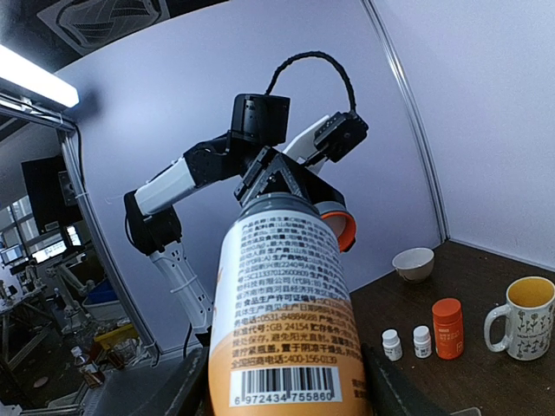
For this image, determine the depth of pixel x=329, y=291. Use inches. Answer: 3.4 in.
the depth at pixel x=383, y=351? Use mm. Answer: 517 mm.
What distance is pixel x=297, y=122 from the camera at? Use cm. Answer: 79.0 cm.
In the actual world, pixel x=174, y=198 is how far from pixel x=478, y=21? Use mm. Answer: 750 mm.
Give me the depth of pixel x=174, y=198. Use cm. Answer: 45.9 cm.
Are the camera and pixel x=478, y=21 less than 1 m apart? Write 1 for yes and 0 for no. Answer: 1
